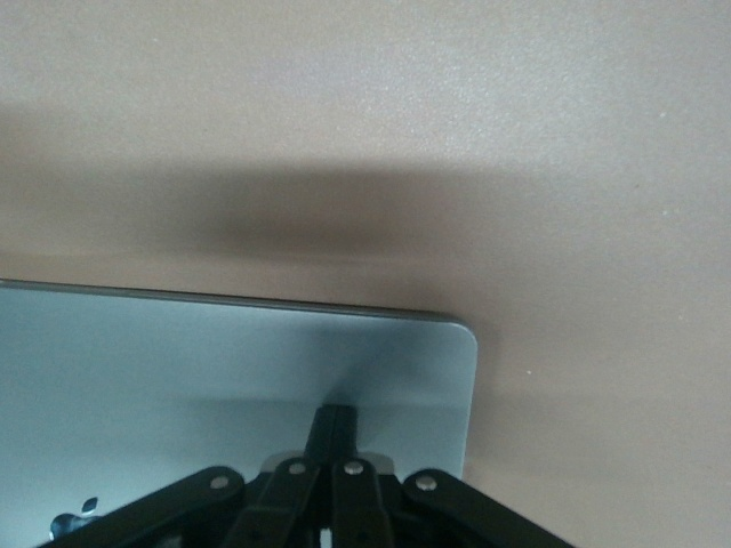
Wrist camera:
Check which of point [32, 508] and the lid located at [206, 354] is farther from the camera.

Point [32, 508].

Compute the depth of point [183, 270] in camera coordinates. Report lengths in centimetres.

15.9 centimetres.

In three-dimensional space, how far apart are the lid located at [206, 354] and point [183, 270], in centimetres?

3.2 centimetres.

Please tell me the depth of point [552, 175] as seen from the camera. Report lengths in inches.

5.6 inches.

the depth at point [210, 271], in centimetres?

15.9 centimetres.

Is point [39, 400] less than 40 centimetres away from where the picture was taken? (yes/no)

Yes.

